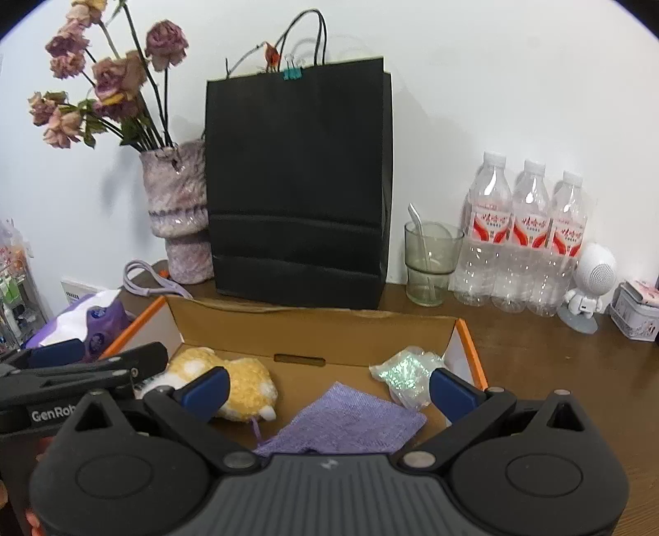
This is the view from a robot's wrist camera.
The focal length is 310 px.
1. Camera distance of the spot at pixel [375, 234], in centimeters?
about 35 cm
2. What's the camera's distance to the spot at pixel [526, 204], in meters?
about 0.34 m
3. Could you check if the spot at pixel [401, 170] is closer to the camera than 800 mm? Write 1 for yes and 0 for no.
1
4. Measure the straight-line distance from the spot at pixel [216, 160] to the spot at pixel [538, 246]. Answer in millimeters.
about 462 mm
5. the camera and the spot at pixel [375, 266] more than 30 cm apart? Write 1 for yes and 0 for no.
1
